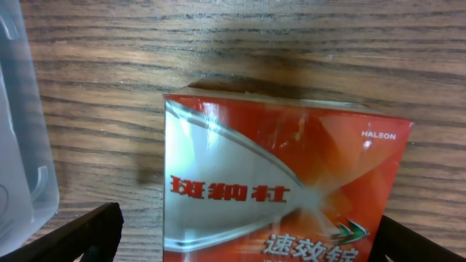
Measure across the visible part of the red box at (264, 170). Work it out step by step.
Actual size ≈ 6.8 cm
Opposite edges: (165, 170), (395, 172)
Apparent size = √((395 − 165)² + (172 − 170)²) = 230 px
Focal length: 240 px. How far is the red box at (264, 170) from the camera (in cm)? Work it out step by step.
Distance from the camera = focal length × actual size ÷ apparent size = 240 × 6.8 ÷ 230 = 7.1 cm
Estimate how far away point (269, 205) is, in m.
0.07
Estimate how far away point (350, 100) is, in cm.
9.2
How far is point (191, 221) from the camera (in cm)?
7.7
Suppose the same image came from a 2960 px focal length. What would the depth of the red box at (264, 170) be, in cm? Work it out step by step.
Distance from the camera = focal length × actual size ÷ apparent size = 2960 × 6.8 ÷ 230 = 87.5 cm
